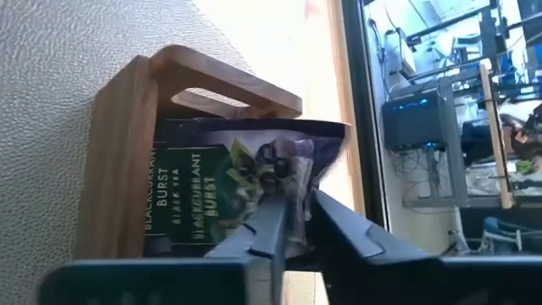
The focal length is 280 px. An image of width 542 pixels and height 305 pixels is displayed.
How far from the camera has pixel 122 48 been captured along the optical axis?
0.137m

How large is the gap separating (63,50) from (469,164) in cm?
327.5

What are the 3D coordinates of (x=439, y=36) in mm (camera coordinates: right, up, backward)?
(1971, 1421, -3315)

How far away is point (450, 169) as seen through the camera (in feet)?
8.109

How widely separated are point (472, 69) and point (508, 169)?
95.9 centimetres

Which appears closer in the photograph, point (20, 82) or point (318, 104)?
point (20, 82)

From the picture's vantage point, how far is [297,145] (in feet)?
0.341

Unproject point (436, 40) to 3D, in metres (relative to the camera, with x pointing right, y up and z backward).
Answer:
(1.960, 1.384, -3.350)

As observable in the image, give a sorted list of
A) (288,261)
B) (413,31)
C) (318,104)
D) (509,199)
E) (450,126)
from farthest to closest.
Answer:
1. (413,31)
2. (450,126)
3. (509,199)
4. (318,104)
5. (288,261)

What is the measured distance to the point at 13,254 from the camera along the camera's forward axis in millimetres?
99

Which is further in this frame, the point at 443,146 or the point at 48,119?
the point at 443,146

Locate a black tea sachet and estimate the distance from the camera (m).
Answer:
[212,183], 0.109 m

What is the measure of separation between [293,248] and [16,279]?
0.100 meters

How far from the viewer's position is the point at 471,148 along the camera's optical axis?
2.714 meters

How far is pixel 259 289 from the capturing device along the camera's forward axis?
0.042 meters

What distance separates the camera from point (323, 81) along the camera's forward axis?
0.283 m

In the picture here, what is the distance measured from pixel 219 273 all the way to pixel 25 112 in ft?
0.396

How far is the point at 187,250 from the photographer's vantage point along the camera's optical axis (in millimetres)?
103
